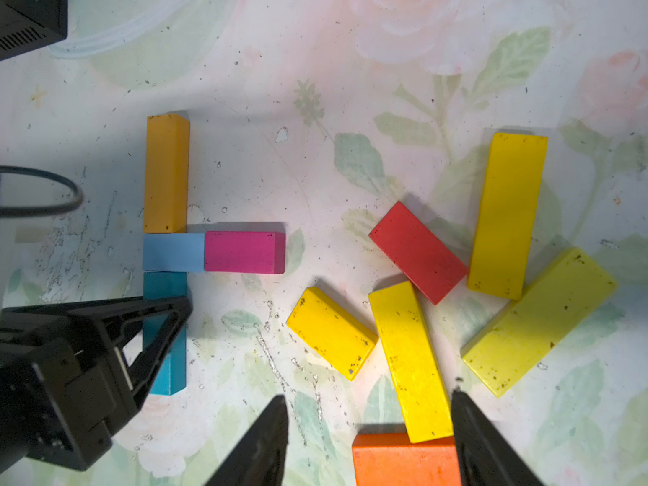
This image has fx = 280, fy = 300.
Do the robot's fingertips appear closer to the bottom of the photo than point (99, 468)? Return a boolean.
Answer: false
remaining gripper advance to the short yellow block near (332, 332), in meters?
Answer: 0.082 meters
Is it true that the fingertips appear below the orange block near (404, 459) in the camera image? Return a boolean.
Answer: false
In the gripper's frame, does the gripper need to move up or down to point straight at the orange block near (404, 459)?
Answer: down
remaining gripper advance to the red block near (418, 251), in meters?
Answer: 0.094 meters
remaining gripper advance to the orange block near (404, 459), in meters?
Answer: 0.039 meters
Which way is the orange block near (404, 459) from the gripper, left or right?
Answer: right
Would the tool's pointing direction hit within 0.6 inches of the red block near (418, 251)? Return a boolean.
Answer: false
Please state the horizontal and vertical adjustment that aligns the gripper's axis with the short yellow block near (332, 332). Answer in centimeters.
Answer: left by 2.0 centimeters, down by 4.9 centimeters
